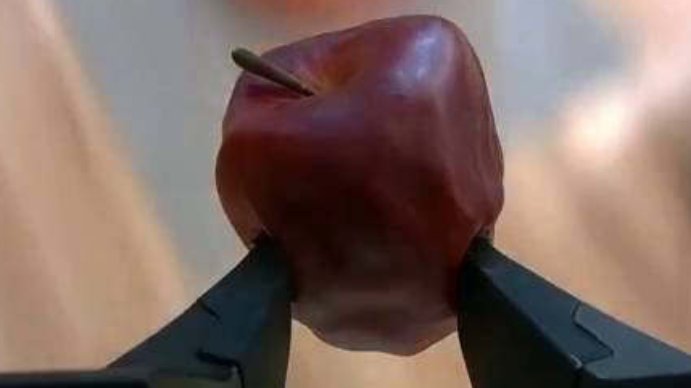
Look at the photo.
Q: i need the depth for the spot at (x=339, y=160)
Report lengths in inches. Reply in plain English.
A: That's 3.6 inches.
Q: How far does the spot at (x=517, y=78) sit from the spot at (x=680, y=202), in inches? Reply in plain English.
A: 5.4 inches
Q: What distance separates the spot at (x=168, y=350) from the camera, in inches? Reply in plain English.
A: About 2.4 inches from the camera.
